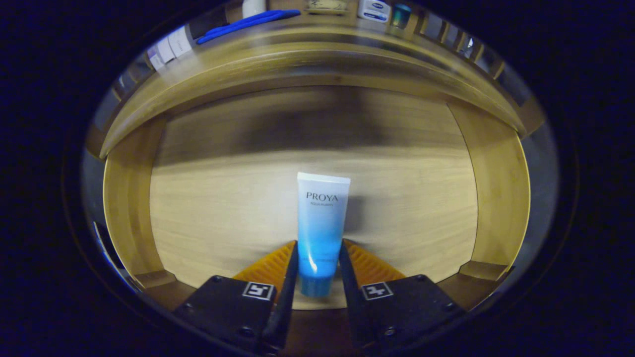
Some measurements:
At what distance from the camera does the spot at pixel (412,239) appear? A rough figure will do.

15 centimetres

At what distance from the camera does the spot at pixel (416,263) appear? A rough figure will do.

15 centimetres

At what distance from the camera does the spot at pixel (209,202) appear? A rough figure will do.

15 centimetres

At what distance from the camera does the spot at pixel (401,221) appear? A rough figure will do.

16 centimetres

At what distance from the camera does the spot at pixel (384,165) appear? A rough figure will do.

16 centimetres

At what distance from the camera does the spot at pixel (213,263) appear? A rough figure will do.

14 centimetres

